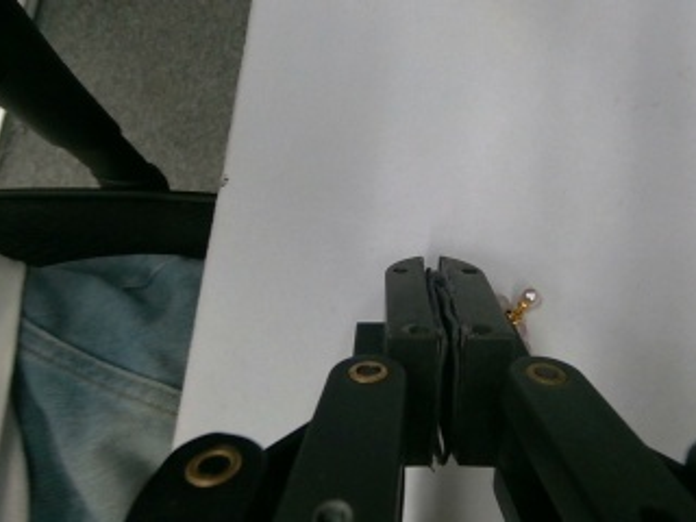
how far is it pixel (142, 190) to the spot at (523, 303)
Report lengths in inches.
It's about 12.2 inches.
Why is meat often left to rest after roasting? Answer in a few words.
To help it keep its juices.
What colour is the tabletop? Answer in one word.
White
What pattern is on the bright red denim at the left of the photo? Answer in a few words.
The denim is blue, not red.
Work out how far the spot at (523, 303) is from the camera's viewpoint. Report lengths in inches.
The camera is 4.1 inches from the spot at (523, 303).
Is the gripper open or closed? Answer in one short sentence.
The gripper is closed.
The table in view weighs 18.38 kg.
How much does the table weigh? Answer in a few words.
18.38 kg
Pixel (75, 29) to pixel (270, 255), how far in inches?
About 43.7 inches apart.
What's the depth of pixel (75, 29) in this frame in inches?
I'd estimate 38.6 inches.
